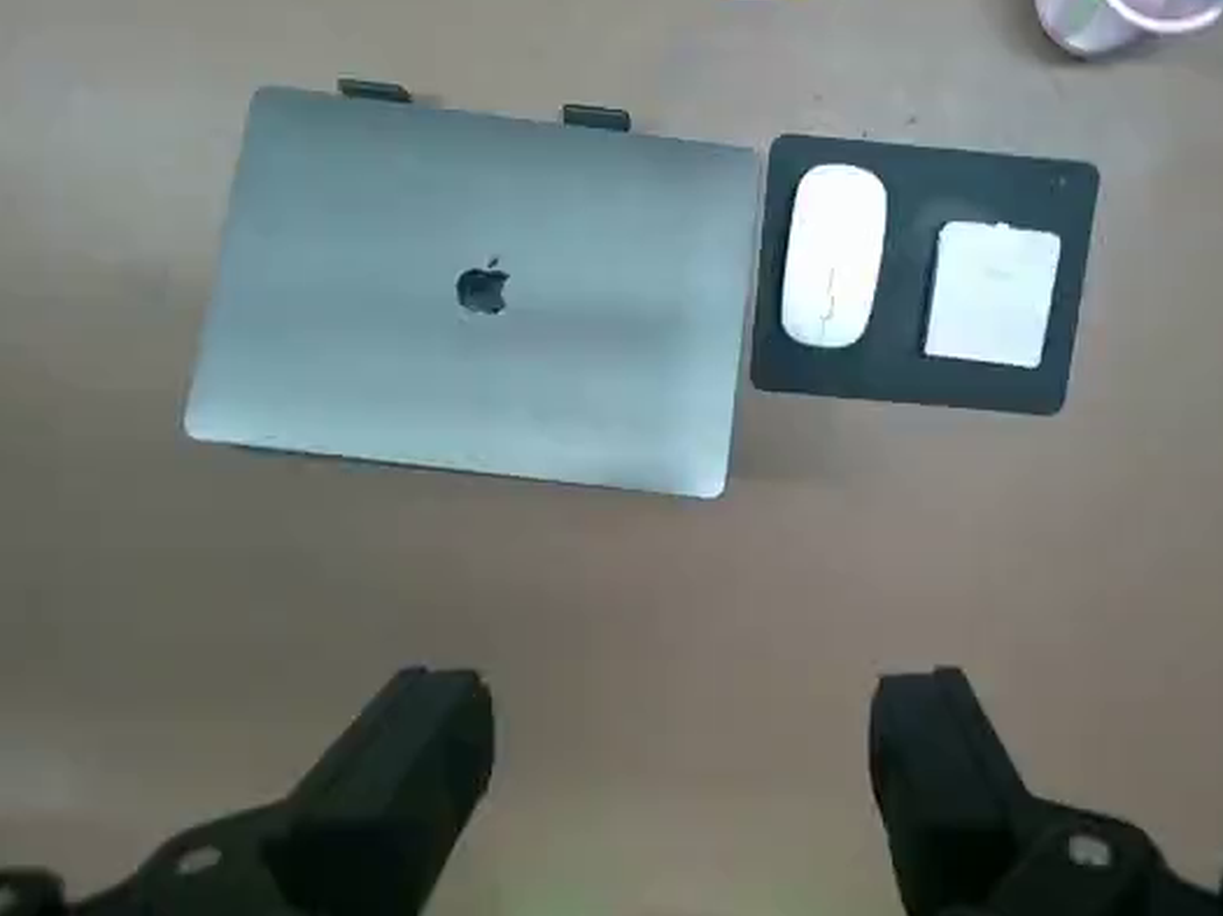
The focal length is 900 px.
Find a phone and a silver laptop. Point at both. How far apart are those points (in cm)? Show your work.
Phone: pixel (991, 294), depth ≈ 57.9 cm
Silver laptop: pixel (476, 318), depth ≈ 51.6 cm
Difference across the image ≈ 31.3 cm
Depth difference = 57.9 − 51.6 = 6.3 cm
Distance = √(difference across the image² + depth difference²) = √(31.3² + 6.3²) = 31.9 cm
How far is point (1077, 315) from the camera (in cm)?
58.3
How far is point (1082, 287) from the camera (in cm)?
58.0
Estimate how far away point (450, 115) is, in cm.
53.2
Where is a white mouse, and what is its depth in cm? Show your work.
Location: (830, 255)
Opposite edges: (821, 345), (846, 167)
Apparent span = √((846 − 821)² + (345 − 167)²) = 180 px
Physical span ≈ 11.0 cm
Distance = focal length × physical span / apparent span = 900 × 11.0 / 180 = 55.0 cm
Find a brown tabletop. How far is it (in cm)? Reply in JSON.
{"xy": [1200, 609], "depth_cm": 62.3}
